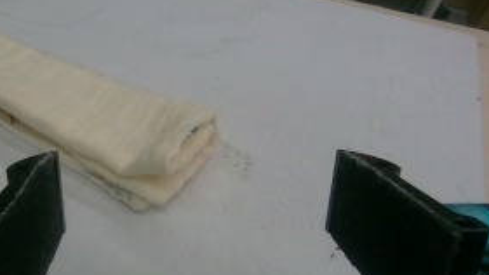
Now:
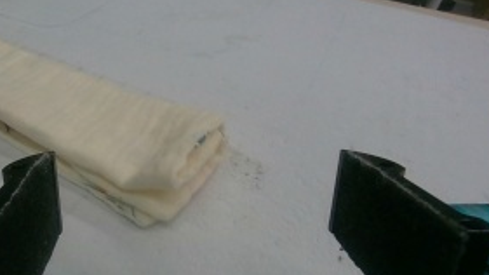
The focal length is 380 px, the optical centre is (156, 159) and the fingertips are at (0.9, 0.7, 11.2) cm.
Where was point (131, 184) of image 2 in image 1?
[128, 170]
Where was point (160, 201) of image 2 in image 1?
[155, 185]
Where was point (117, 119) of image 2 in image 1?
[116, 111]
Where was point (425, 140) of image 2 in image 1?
[405, 137]
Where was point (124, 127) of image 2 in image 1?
[123, 119]
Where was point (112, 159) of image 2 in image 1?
[111, 148]
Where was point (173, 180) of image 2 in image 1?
[167, 165]
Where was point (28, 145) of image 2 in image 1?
[32, 135]
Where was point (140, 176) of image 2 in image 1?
[136, 163]
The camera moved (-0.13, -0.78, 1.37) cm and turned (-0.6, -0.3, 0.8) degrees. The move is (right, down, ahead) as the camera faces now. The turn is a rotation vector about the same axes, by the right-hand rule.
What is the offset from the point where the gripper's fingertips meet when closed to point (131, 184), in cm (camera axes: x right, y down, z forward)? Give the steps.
In image 1: (128, 170)
Lens distortion: small
Corrected for the turn = (128, 170) rotated by (0.6, 0.3, -0.8) degrees = (130, 166)
Parallax in y = 166 - 184 = -18 px
Pixels from centre = 166 - 159 = 7 px
Depth = (focal length * move down - pixels from centre * move ahead) / parallax = (380 * (-0.78) - 7 * 1.37) / (-18) = (-296.4 - 9.59) / (-18) = -305.99 / (-18) = 17.0 cm
Right of the camera = (x - centre x) * depth / focal length = (131 - 156) * 17.0 / 380 = -1.1 cm
Down from the camera = (y - centre y) * depth / focal length = (184 - 159) * 17.0 / 380 = 1.1 cm
From the fingertips = (right, down, depth) - fingertips = (-1.1, 1.1, 17.0) - (0.9, 0.7, 11.2) = (-2.0, 0.4, 5.8) cm
Between the fingers? no
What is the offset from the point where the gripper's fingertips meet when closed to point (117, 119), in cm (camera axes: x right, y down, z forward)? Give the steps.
In image 1: (116, 111)
Lens distortion: small
Corrected for the turn = (116, 111) rotated by (0.6, 0.3, -0.8) degrees = (117, 108)
Parallax in y = 108 - 119 = -11 px
Pixels from centre = 108 - 159 = -51 px
Depth = (focal length * move down - pixels from centre * move ahead) / parallax = (380 * (-0.78) - (-51) * 1.37) / (-11) = (-296.4 - (-69.87)) / (-11) = -226.53 / (-11) = 20.6 cm
Right of the camera = (x - centre x) * depth / focal length = (117 - 156) * 20.6 / 380 = -2.1 cm
Down from the camera = (y - centre y) * depth / focal length = (119 - 159) * 20.6 / 380 = -2.2 cm
From the fingertips = (right, down, depth) - fingertips = (-2.1, -2.2, 20.6) - (0.9, 0.7, 11.2) = (-3.0, -2.9, 9.4) cm
Between the fingers? no
